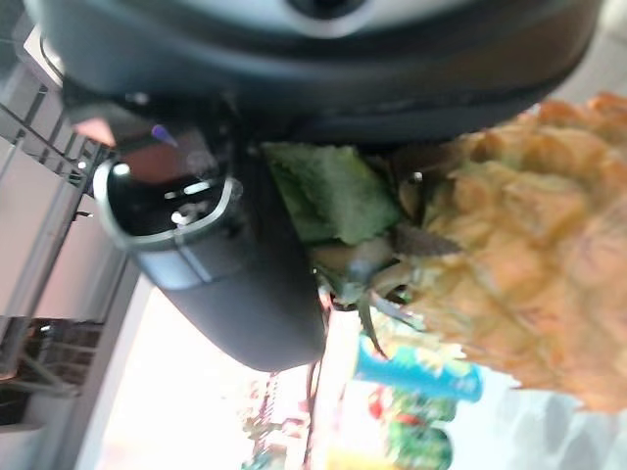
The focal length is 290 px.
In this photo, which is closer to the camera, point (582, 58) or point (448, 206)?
point (582, 58)

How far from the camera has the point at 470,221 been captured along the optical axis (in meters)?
0.078

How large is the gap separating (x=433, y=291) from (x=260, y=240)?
5.8cm

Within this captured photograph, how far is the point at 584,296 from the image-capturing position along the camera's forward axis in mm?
69

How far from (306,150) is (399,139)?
0.024 meters

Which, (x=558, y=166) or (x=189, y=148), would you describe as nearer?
(x=189, y=148)

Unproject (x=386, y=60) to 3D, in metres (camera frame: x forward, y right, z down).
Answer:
(0.042, 0.011, -0.027)

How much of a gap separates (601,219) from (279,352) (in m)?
0.086

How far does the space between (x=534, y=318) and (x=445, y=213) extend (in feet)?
0.120

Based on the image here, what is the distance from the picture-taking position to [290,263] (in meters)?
0.070

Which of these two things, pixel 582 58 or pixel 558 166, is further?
pixel 558 166

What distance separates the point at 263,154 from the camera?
0.062 m

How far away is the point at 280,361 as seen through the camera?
88 millimetres

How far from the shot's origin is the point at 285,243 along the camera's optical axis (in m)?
0.068

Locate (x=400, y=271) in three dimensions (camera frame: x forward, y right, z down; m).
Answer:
(0.091, 0.028, 0.008)

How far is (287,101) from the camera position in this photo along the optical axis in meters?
0.050

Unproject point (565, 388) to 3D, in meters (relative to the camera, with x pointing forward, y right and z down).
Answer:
(0.091, 0.081, 0.045)

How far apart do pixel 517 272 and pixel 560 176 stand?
0.089ft

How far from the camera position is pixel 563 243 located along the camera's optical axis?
0.227 feet

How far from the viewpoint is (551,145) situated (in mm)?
77

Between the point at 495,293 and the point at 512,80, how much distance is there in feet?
0.177
